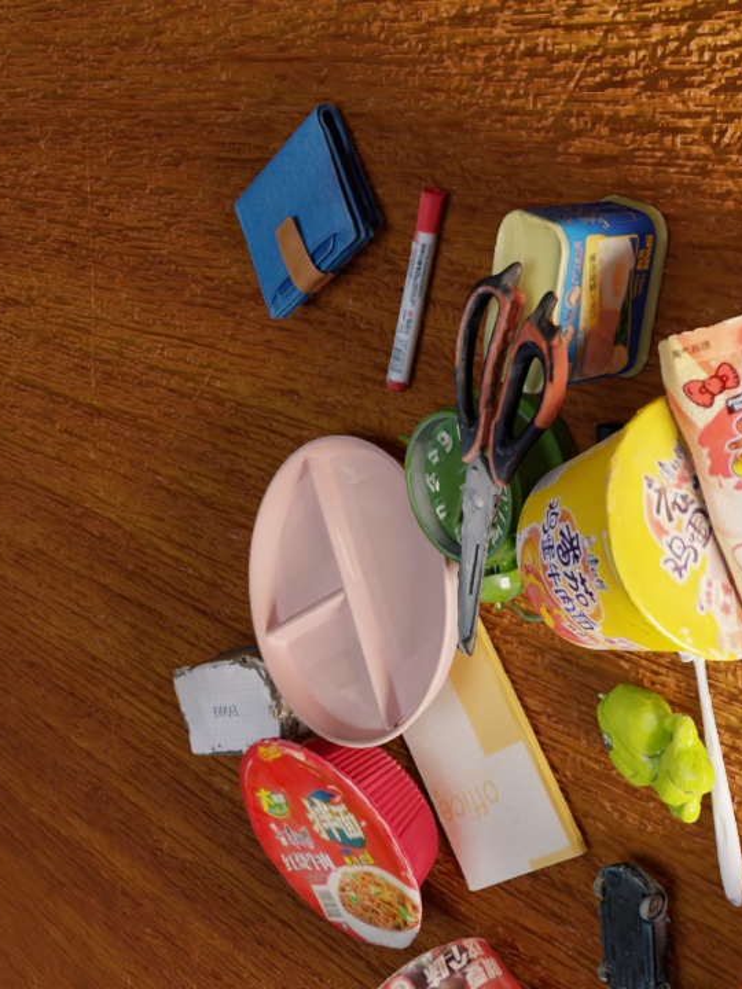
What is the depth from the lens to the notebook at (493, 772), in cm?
92.2
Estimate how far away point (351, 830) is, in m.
0.955
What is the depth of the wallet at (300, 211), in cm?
90.7
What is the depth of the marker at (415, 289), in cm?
85.1
